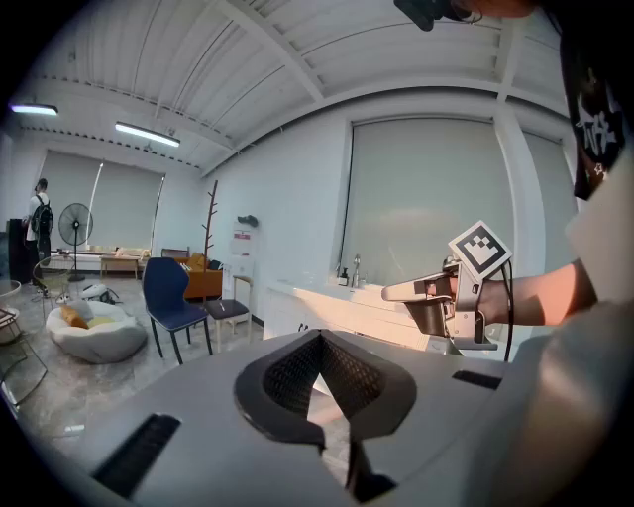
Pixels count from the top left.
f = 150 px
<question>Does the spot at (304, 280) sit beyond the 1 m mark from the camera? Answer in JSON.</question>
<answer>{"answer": true}</answer>
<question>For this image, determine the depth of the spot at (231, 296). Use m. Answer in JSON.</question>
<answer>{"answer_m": 1.67}</answer>
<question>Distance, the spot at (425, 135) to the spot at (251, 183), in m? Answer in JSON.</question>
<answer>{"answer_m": 2.39}</answer>
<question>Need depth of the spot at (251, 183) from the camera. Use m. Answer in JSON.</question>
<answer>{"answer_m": 2.14}</answer>
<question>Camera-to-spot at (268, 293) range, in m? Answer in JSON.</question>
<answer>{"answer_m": 1.01}</answer>
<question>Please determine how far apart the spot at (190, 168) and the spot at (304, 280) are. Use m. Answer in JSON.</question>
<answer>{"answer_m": 4.44}</answer>
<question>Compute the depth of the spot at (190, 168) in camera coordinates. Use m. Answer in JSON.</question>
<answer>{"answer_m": 3.00}</answer>
